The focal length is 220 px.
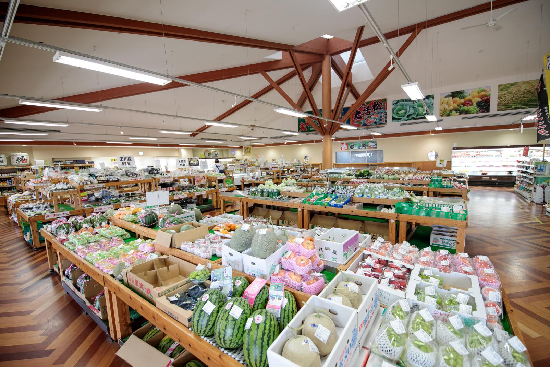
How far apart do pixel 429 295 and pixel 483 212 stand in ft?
25.6

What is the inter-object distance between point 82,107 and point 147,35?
2385mm

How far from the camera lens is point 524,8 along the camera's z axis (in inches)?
230

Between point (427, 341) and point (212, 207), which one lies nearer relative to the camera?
point (427, 341)

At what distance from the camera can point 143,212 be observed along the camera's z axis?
11.1 feet

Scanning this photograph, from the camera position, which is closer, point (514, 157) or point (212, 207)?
point (212, 207)

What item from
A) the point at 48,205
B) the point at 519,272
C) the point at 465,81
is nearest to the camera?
the point at 519,272

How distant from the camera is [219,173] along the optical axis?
352 inches

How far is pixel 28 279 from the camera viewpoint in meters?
3.75

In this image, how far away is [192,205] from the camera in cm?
602

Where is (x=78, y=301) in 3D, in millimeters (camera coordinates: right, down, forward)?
(-2587, 1551, 2936)

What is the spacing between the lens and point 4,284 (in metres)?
3.62

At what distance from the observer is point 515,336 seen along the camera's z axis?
1.02 m

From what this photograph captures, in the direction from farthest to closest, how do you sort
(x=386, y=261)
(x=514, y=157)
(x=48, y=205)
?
(x=514, y=157) → (x=48, y=205) → (x=386, y=261)

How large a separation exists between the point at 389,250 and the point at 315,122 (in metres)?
10.0

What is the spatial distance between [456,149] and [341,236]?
14296 millimetres

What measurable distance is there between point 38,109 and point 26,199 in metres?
3.17

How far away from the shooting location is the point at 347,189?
4613 mm

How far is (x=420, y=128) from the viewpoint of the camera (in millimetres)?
12719

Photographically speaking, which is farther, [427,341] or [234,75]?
[234,75]

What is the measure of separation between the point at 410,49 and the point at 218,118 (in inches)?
385

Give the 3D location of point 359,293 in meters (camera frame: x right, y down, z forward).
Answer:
(0.52, 0.67, 1.36)

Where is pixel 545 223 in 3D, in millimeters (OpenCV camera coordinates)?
(6988, 1042, 5766)
